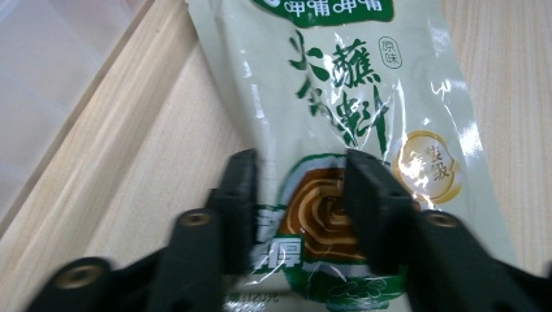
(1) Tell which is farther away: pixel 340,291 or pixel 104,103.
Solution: pixel 104,103
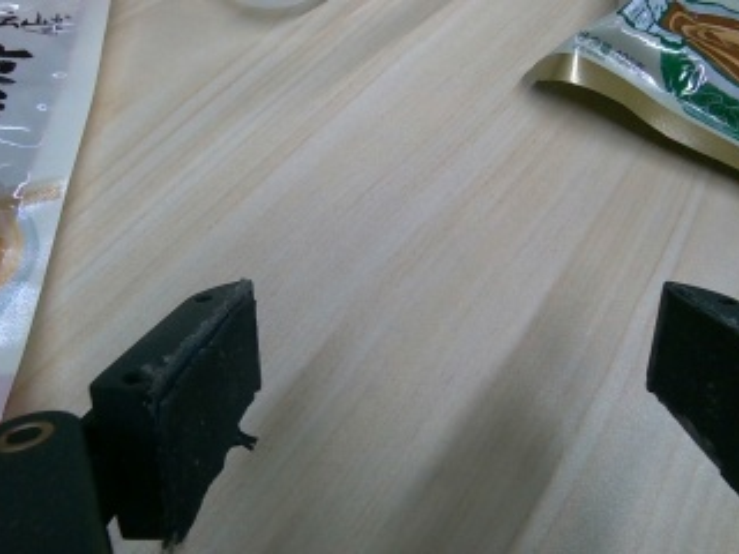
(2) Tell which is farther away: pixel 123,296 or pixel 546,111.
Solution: pixel 546,111
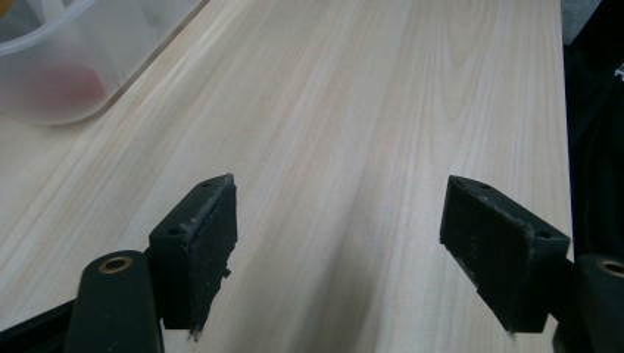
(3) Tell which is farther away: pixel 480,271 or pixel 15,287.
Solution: pixel 15,287
